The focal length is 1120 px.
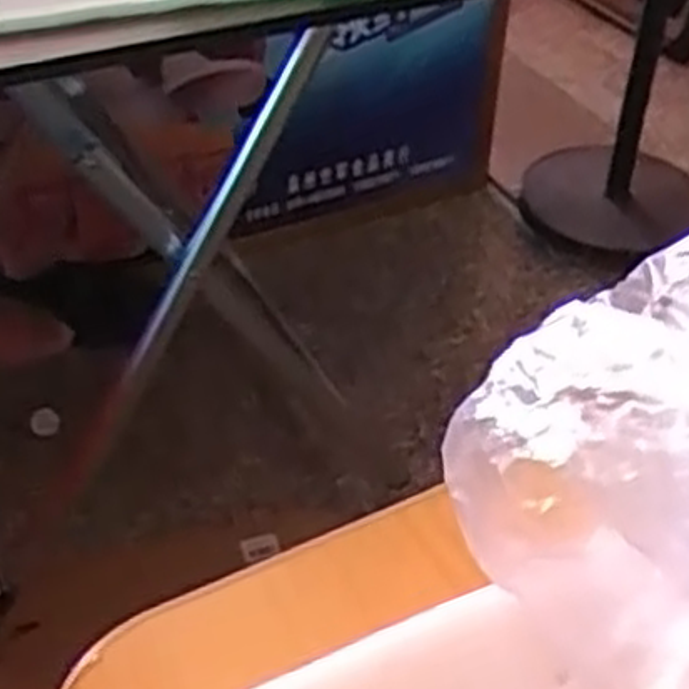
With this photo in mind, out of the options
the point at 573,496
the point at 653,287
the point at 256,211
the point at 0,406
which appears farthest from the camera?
the point at 256,211

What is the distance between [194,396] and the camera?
4.516 ft

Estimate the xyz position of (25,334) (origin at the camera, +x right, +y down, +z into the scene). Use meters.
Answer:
(-0.368, -0.012, 1.313)

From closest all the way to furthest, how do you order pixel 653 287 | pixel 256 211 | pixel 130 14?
pixel 653 287 → pixel 130 14 → pixel 256 211

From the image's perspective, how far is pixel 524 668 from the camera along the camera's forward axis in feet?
1.174

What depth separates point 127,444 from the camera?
141.6 centimetres

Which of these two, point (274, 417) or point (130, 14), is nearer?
point (130, 14)

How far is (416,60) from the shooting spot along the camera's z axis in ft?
5.167

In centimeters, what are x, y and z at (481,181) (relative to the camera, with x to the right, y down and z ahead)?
(22.1, -26.4, 179.6)

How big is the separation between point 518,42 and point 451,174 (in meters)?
0.521

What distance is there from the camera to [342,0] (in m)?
0.797

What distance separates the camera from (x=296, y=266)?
1.604m

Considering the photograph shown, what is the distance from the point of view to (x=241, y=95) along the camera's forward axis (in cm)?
144.1

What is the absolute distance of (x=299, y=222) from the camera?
5.412 feet

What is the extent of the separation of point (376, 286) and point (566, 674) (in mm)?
1272

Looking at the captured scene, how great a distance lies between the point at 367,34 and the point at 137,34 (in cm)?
75.9

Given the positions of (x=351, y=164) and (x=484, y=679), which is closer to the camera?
(x=484, y=679)

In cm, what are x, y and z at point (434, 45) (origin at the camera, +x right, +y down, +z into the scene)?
(12.8, -42.3, 157.2)

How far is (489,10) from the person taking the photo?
1.562 metres

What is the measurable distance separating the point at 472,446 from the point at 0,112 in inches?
42.06

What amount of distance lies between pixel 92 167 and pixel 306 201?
0.732 m

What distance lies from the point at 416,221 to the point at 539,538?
1.318 m

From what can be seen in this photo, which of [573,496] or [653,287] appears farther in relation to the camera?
[653,287]
